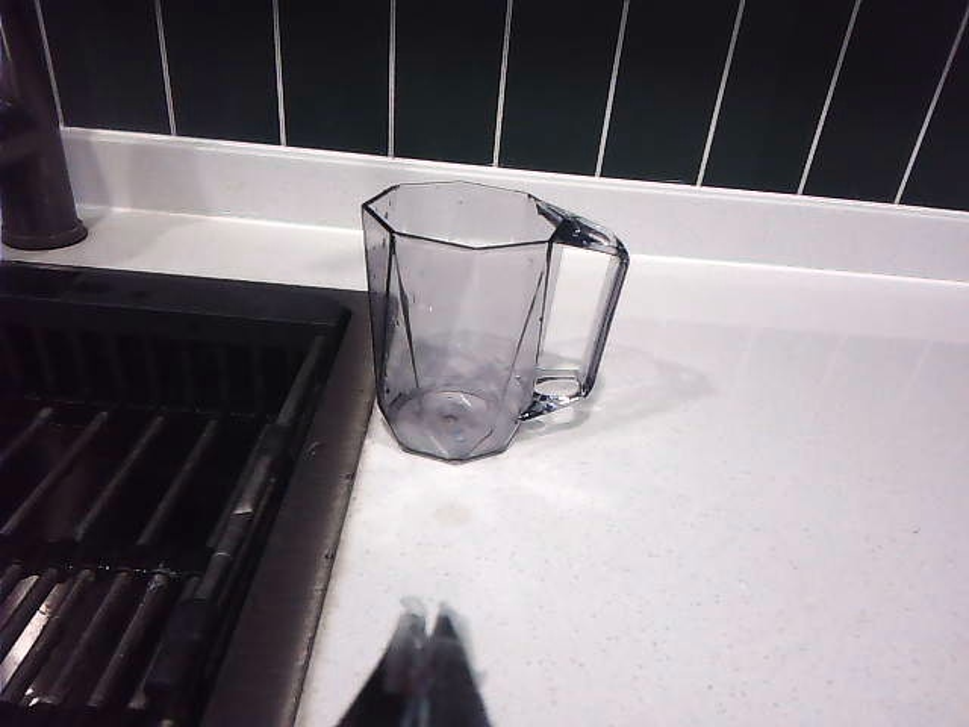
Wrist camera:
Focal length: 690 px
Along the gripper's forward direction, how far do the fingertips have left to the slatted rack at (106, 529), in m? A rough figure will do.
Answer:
About 0.18 m
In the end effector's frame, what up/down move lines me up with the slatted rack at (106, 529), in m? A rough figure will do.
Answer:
Down by 0.16 m
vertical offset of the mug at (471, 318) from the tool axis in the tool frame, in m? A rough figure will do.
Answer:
Down by 0.04 m
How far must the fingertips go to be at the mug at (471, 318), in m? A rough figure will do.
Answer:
About 0.18 m
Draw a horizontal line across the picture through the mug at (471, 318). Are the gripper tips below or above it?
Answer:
Below
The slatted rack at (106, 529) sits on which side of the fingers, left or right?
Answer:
Left
